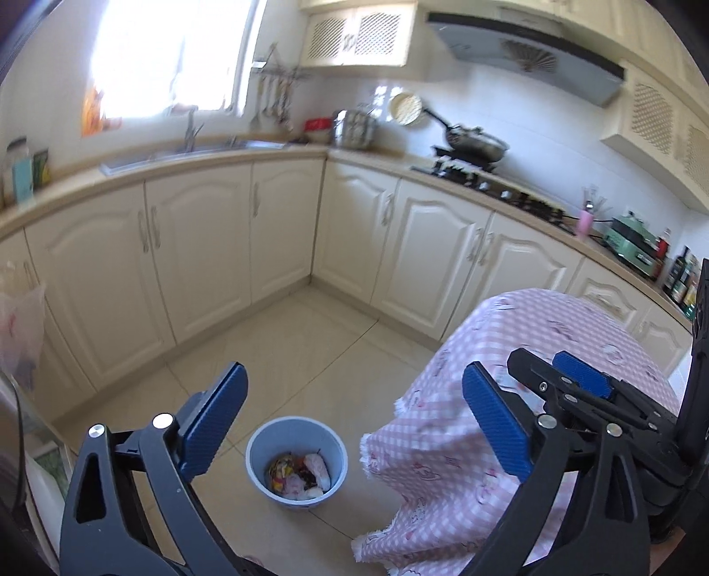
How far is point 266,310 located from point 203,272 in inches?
18.97

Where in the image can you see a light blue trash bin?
[297, 463]

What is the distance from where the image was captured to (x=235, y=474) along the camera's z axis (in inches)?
26.37

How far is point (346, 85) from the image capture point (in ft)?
5.09

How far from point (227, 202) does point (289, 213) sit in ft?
1.18

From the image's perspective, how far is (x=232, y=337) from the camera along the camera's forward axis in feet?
3.85

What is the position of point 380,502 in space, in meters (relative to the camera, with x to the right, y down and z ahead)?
(0.083, 0.683, 0.678)

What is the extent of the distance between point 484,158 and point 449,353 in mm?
1016

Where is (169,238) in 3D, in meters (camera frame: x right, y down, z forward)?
(-0.620, -0.168, 0.759)

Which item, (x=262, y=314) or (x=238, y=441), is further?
(x=262, y=314)

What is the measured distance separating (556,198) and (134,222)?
1880 millimetres

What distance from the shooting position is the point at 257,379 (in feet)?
3.35

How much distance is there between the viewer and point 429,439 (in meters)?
0.34

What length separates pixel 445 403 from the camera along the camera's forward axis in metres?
0.33

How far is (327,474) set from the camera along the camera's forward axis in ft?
2.19

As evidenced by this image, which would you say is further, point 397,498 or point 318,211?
point 318,211

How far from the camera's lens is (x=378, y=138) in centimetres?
160.8

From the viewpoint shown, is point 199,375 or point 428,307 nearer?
point 199,375
